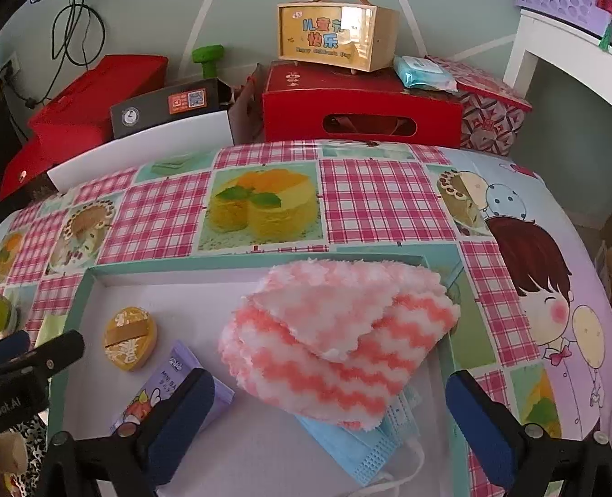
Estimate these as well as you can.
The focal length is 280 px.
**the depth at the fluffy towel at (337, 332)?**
12.5 cm.

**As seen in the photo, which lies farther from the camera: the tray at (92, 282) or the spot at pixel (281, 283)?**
The tray at (92, 282).

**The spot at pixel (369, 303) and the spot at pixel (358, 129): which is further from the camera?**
The spot at pixel (358, 129).

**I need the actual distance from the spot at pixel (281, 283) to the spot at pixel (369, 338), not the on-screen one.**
6.2 cm.

